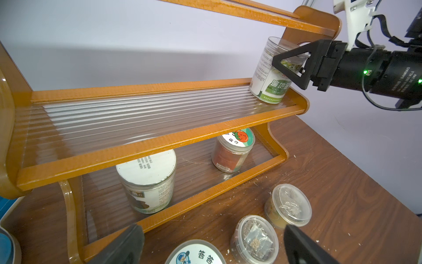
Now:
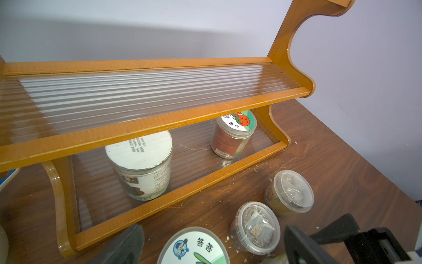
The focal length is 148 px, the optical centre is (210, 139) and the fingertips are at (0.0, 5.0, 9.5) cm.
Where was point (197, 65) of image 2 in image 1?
[199, 87]
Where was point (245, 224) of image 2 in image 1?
[245, 237]
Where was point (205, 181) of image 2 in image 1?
[206, 195]
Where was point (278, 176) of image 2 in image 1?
[276, 190]
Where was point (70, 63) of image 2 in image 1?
[87, 90]
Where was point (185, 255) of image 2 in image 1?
out of view
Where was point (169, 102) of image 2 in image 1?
[174, 123]
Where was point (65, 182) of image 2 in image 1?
[75, 196]
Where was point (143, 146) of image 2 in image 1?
[150, 163]
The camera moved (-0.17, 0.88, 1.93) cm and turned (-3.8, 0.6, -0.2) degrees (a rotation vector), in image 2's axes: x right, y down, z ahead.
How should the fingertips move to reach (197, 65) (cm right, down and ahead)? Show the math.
Same point in image 1: (199, 87)
Lens distortion: small, but non-square pixels can throw off triangulation
Depth ≈ 27.3 cm
Right of the camera ≈ -2.4 cm
Down from the camera ≈ -12.7 cm
Offset = (right, down, depth) − fingertips = (-2.4, -12.7, 27.3) − (0.0, 5.0, 9.5) = (-2.4, -17.7, 17.8) cm
Would closing now pinch that exact spot? no
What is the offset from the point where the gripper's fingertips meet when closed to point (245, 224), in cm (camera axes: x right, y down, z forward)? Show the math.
Same point in image 1: (245, 237)
Lens distortion: small
With the camera's turn undone = (245, 237) rotated by (3.8, -0.6, 0.2) degrees = (242, 223)
Disparity in x = 242 − 245 = -3 px, too small to triangulate
Depth ≈ 22.6 cm
Right of the camera ≈ 5.3 cm
Down from the camera ≈ 12.1 cm
Offset = (right, down, depth) − fingertips = (5.3, 12.1, 22.6) − (0.0, 5.0, 9.5) = (5.3, 7.1, 13.1) cm
Would closing now pinch that exact spot? no
